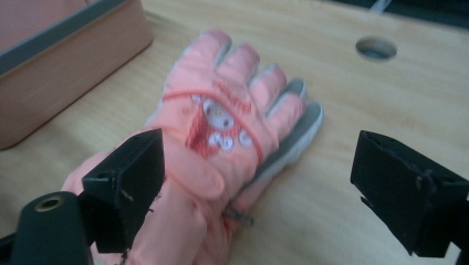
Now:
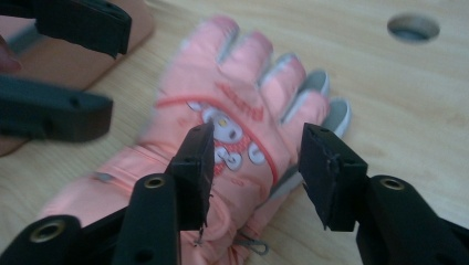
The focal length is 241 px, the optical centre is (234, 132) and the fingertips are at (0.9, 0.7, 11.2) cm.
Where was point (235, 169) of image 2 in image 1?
[227, 150]
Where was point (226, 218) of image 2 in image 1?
[221, 185]
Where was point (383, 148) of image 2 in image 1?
[351, 144]
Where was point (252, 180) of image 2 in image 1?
[241, 159]
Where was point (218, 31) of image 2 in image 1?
[215, 41]
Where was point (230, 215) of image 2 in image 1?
[224, 184]
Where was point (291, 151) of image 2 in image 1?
[273, 139]
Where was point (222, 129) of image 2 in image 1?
[218, 118]
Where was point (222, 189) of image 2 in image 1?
[218, 164]
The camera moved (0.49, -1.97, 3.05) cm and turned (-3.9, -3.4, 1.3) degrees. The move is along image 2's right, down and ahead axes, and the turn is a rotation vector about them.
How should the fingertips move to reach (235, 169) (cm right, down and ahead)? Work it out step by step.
In image 1: (227, 150)
Lens distortion: small
Corrected for the turn = (227, 150) rotated by (3.9, 3.4, -1.3) degrees = (242, 134)
Parallax in y = 134 − 169 = -35 px
Pixels from centre = 134 − 132 = 2 px
Depth = (focal length × move down − pixels from centre × move ahead) / parallax = (241 × (-1.97) − 2 × 3.05) / (-35) = (-474.77 − 6.1) / (-35) = -480.87 / (-35) = 13.7 cm
Right of the camera = (x − centre x) × depth / focal length = (235 − 234) × 13.7 / 241 = 0.1 cm
Down from the camera = (y − centre y) × depth / focal length = (169 − 132) × 13.7 / 241 = 2.1 cm
From the fingertips = (right, down, depth) − fingertips = (0.1, 2.1, 13.7) − (0.9, 0.7, 11.2) = (-0.8, 1.4, 2.5) cm
Would the fingertips close on that exact spot? no
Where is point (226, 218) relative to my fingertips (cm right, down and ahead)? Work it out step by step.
In image 1: (221, 185)
Lens distortion: small
Corrected for the turn = (221, 185) rotated by (3.9, 3.4, -1.3) degrees = (236, 168)
Parallax in y = 168 − 218 = -50 px
Pixels from centre = 168 − 132 = 36 px
Depth = (focal length × move down − pixels from centre × move ahead) / parallax = (241 × (-1.97) − 36 × 3.05) / (-50) = (-474.77 − 109.8) / (-50) = -584.57 / (-50) = 11.7 cm
Right of the camera = (x − centre x) × depth / focal length = (226 − 234) × 11.7 / 241 = -0.4 cm
Down from the camera = (y − centre y) × depth / focal length = (218 − 132) × 11.7 / 241 = 4.2 cm
From the fingertips = (right, down, depth) − fingertips = (-0.4, 4.2, 11.7) − (0.9, 0.7, 11.2) = (-1.3, 3.5, 0.5) cm
Would the fingertips close on that exact spot? no
